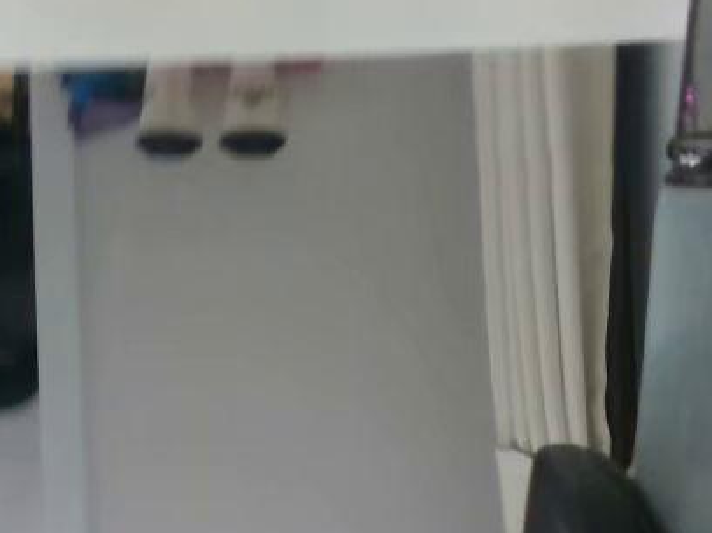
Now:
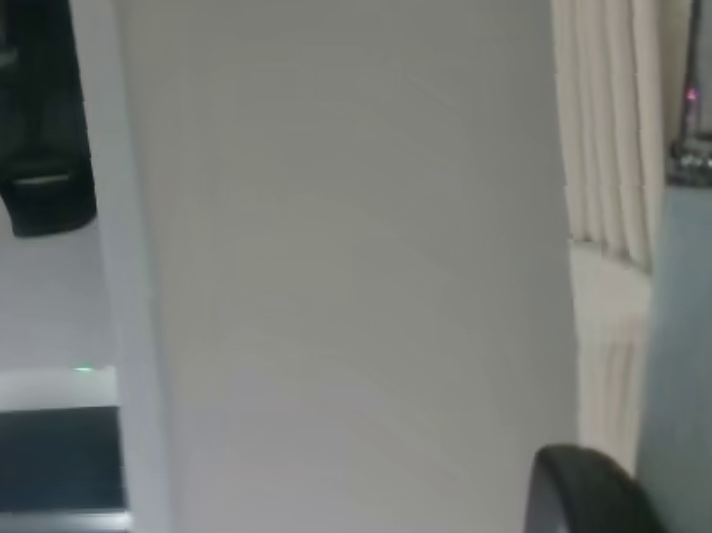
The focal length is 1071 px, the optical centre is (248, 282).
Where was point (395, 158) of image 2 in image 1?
[337, 353]
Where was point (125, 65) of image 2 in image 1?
[80, 245]
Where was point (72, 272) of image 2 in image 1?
[5, 454]
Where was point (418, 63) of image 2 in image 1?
[362, 264]
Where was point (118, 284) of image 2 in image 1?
[52, 461]
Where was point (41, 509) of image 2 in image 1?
out of view
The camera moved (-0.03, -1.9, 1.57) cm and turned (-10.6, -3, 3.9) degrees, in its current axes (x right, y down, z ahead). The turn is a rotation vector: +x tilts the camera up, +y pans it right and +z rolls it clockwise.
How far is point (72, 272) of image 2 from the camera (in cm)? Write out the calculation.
In image 1: (5, 454)
Lens distortion: small
Without the rotation = (5, 454) rotated by (10.6, 3, -3.9) degrees = (72, 268)
Shift in y = 268 - 272 = -4 px, too small to triangulate
Estimated depth ≈ 479.3 cm
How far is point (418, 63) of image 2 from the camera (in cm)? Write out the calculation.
In image 1: (362, 264)
Lens distortion: small
Without the rotation = (362, 264) rotated by (10.6, 3, -3.9) degrees = (414, 52)
Shift in y = 52 - 63 = -11 px
Pixels from centre = 52 - 282 = -230 px
Depth = (focal length × move down - pixels from centre × move ahead) / shift = (1071 × (-1.9) - (-230) × 1.57) / (-11) = (-2034.9 - (-361.1)) / (-11) = -1673.8 / (-11) = 152.2 cm
